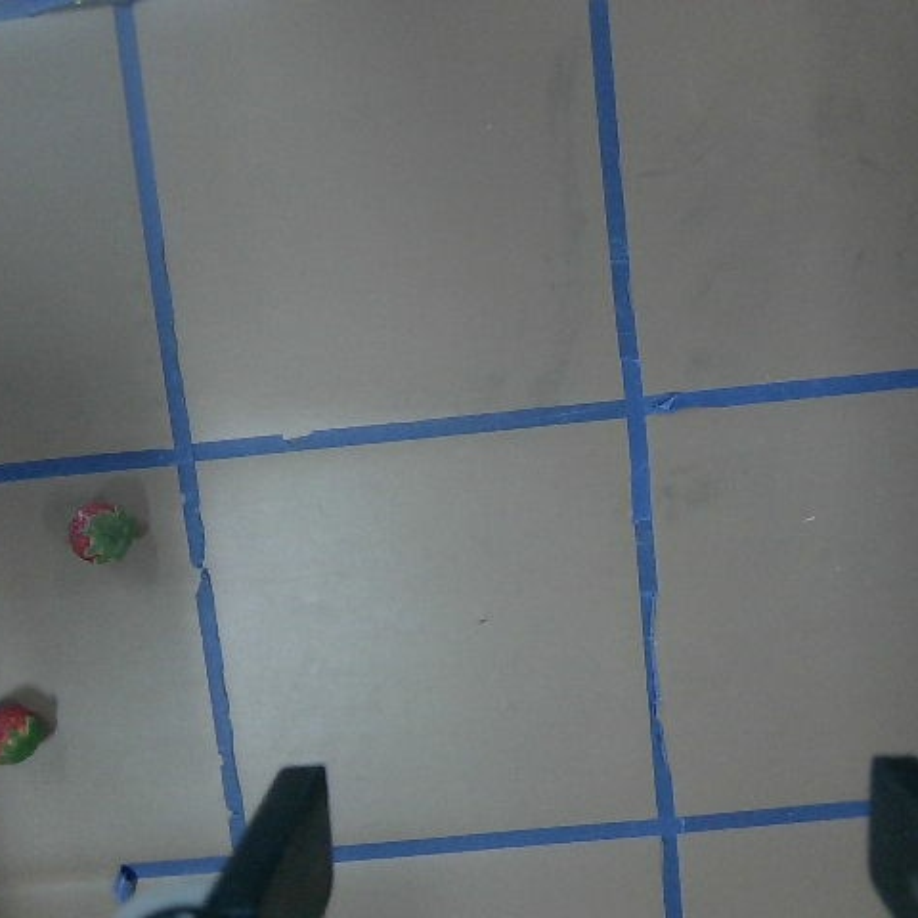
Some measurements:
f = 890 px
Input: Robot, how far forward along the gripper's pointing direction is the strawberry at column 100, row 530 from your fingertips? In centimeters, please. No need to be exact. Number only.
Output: 30
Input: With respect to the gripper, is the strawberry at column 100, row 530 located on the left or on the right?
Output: left
